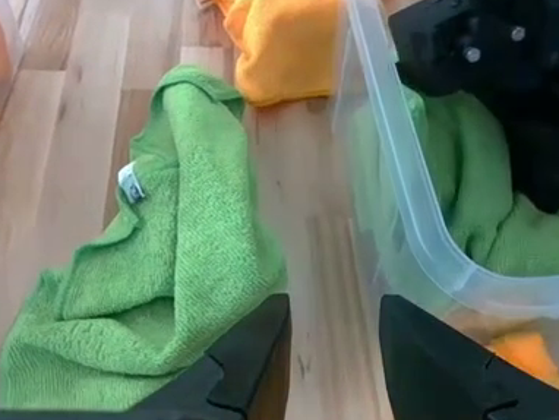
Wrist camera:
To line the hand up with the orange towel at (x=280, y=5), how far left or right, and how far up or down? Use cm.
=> 2.4 left, 9.7 up
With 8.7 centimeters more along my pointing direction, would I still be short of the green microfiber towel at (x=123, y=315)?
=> Yes
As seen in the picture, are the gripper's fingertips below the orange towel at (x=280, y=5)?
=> Yes
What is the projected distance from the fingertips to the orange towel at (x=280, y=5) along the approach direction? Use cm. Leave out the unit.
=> 28.4
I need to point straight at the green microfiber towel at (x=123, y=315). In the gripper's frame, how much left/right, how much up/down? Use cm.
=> 11.0 left, 7.8 down
